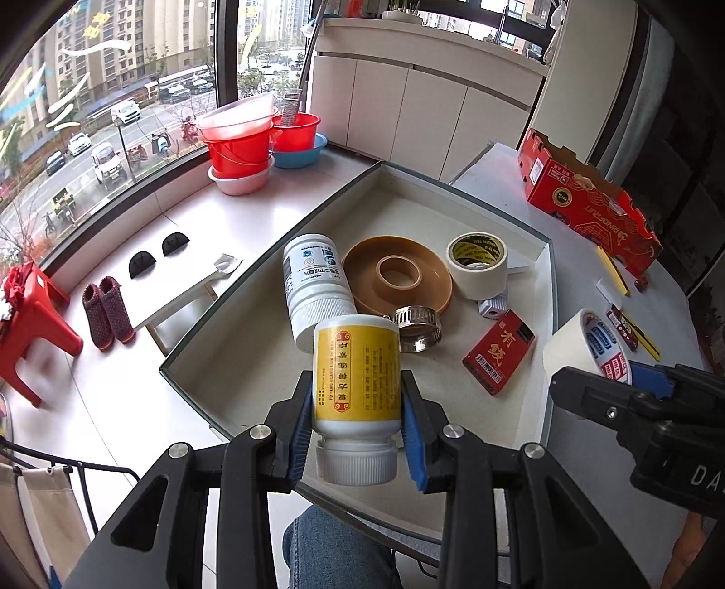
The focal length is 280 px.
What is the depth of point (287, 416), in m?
0.086
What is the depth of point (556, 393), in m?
0.097
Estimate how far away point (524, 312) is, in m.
0.215
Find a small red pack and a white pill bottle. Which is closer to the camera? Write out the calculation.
Small red pack: pixel (494, 359), depth ≈ 17.1 cm
White pill bottle: pixel (356, 381), depth ≈ 9.1 cm
Comparison: 9.1 < 17.1
Closer: white pill bottle
